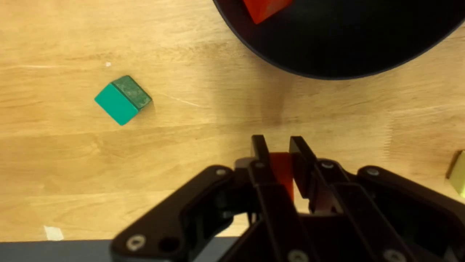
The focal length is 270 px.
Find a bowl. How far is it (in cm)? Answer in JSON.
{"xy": [342, 58], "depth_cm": 18.3}
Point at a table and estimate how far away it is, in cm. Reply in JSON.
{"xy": [174, 164], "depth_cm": 28.6}
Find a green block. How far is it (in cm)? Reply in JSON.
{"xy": [122, 100], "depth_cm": 22.4}
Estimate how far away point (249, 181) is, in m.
0.120
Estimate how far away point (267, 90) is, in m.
0.245
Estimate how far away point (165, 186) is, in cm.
29.9
